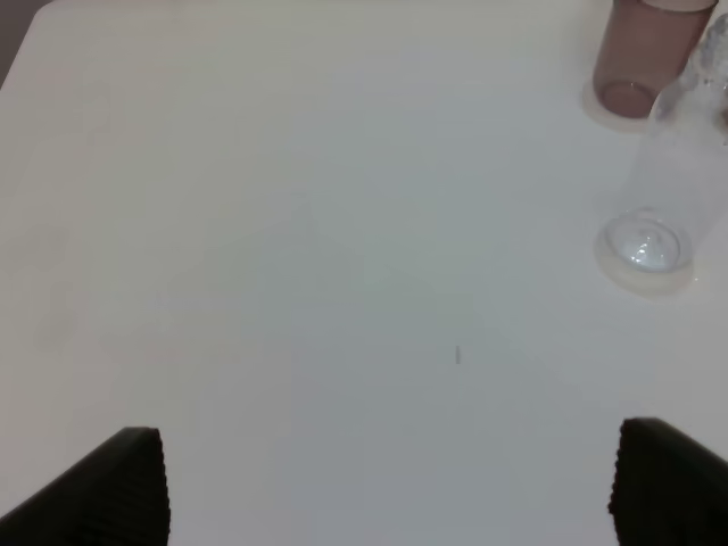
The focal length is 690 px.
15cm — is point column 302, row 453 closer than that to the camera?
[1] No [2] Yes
1

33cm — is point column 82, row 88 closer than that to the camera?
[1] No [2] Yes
1

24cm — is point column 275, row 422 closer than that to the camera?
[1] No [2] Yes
1

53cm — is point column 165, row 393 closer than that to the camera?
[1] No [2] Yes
2

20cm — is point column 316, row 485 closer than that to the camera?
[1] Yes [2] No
2

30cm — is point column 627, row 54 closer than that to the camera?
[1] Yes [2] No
2

